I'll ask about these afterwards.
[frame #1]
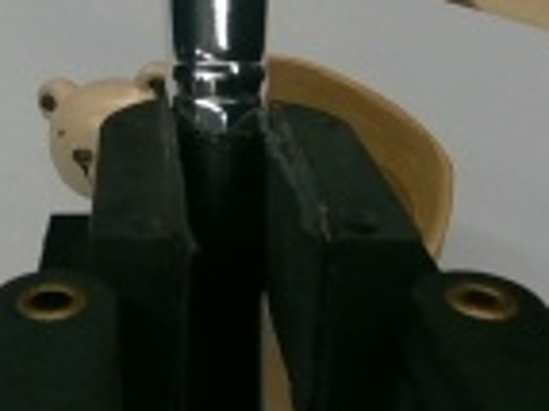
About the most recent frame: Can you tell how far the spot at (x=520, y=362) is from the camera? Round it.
7 cm
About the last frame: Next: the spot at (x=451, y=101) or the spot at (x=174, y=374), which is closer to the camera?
the spot at (x=174, y=374)
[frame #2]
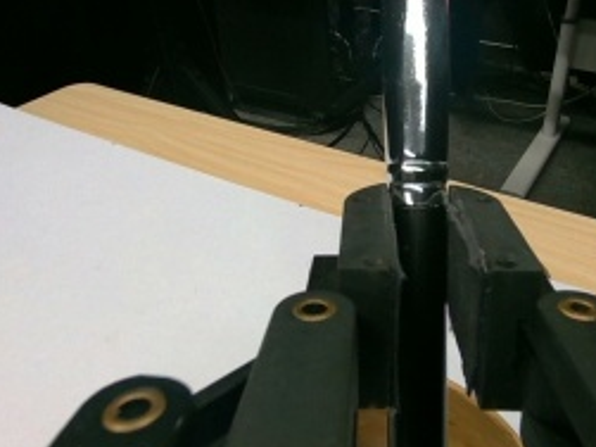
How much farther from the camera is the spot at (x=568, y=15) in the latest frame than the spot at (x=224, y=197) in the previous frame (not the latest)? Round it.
117 cm
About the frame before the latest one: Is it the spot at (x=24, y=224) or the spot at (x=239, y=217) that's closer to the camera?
the spot at (x=239, y=217)
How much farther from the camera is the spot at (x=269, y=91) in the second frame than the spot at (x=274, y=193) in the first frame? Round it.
161 cm
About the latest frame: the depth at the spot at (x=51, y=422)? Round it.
26 cm
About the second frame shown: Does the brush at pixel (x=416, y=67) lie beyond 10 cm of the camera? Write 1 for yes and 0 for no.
0
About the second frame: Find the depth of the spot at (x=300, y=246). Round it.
34 cm
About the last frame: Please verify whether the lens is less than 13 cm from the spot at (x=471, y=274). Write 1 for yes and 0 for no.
1
